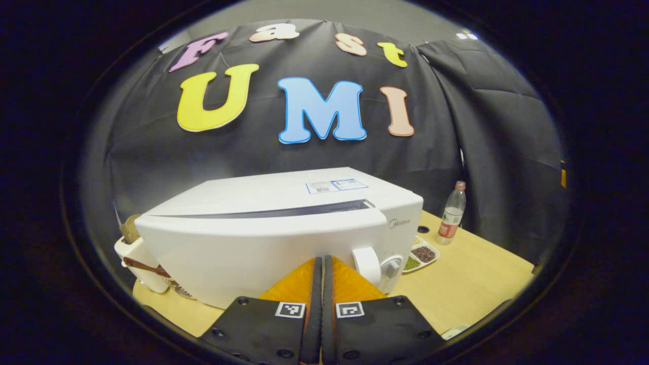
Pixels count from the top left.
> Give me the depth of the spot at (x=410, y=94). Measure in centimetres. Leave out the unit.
69.7
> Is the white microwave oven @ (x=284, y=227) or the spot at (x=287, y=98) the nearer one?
white microwave oven @ (x=284, y=227)
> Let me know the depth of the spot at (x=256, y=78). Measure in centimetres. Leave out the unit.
47.0
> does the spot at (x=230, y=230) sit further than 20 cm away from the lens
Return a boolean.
False
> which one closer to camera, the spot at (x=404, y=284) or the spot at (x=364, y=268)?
spot at (x=364, y=268)
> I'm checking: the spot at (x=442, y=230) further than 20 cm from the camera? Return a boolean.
True
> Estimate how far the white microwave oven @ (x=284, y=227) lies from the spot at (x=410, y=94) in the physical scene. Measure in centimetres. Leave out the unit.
100.3
